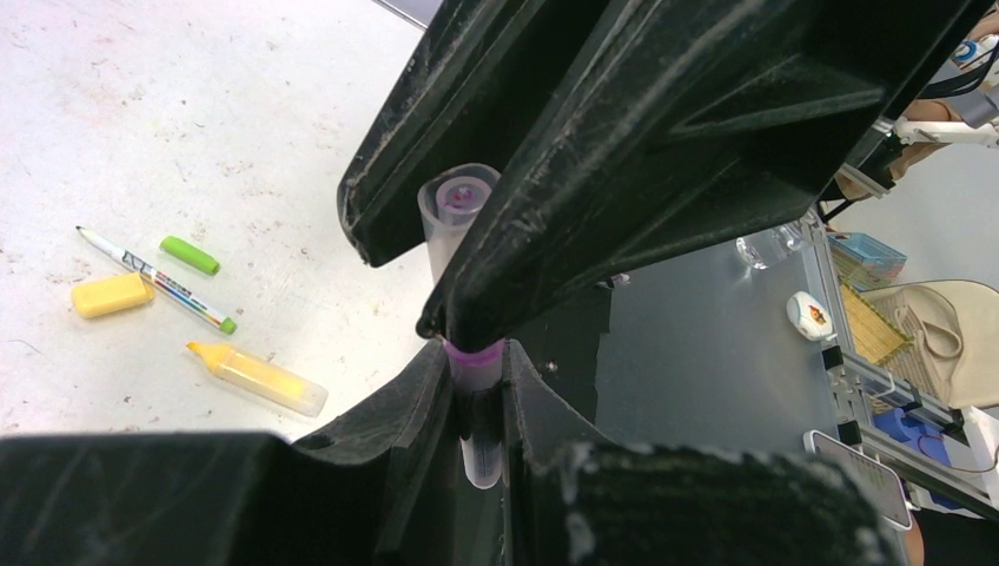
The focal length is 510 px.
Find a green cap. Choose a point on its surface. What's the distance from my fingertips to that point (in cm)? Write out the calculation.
Where the fingertips would meet: pixel (479, 347), depth: about 14.9 cm
Green cap: pixel (174, 247), depth: about 39.1 cm
Ahead = object depth - fingertip depth = 39.1 - 14.9 = 24.2 cm
Right of the fingertips: about -24.4 cm
Down from the fingertips: about -5.0 cm
Total distance = sqrt(ahead^2 + right^2 + down^2) = sqrt(24.2^2 + (-24.4)^2 + (-5.0)^2) = 34.7 cm
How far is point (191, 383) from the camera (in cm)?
35.8
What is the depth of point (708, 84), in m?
0.062
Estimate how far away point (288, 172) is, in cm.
48.1
